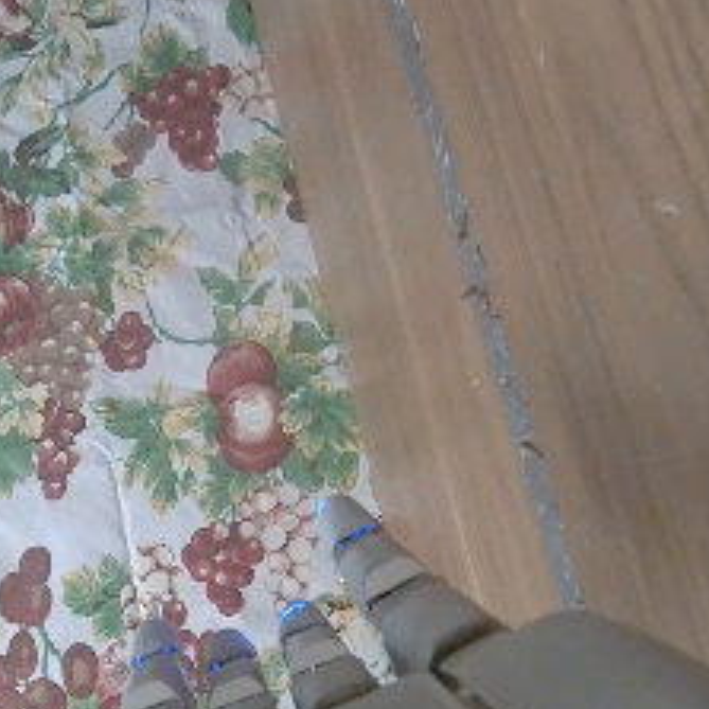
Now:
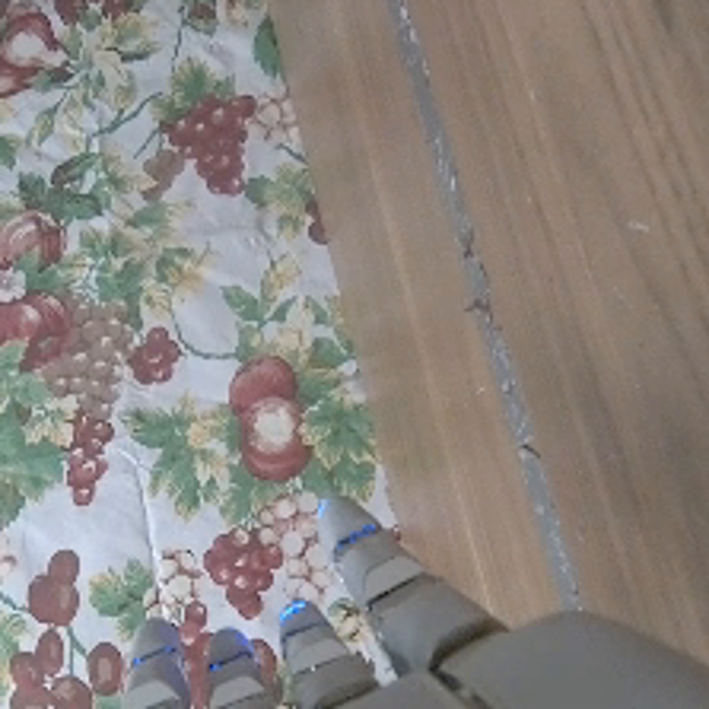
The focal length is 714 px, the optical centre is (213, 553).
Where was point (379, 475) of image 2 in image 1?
[363, 465]
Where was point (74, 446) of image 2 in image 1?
[44, 437]
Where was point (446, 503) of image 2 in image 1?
[434, 496]
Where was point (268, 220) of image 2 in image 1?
[244, 198]
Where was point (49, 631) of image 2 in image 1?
[20, 632]
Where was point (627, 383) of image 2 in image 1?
[648, 380]
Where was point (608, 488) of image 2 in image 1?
[622, 493]
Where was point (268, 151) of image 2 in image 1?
[244, 124]
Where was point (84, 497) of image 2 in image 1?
[55, 491]
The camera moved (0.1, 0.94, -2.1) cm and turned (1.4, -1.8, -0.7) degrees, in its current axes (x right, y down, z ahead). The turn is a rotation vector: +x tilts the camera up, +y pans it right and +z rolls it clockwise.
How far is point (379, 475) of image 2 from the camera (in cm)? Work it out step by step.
Same point in image 1: (363, 465)
Lens distortion: small
With the camera's turn undone = (363, 465) rotated by (-1.4, 1.8, 0.7) degrees = (387, 484)
Shift in y = 484 − 475 = 9 px, too small to triangulate
Depth by eye ≈ 54.3 cm
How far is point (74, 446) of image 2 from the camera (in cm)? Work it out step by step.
Same point in image 1: (44, 437)
Lens distortion: small, but non-square pixels can throw off triangulation
Depth by eye ≈ 56.9 cm
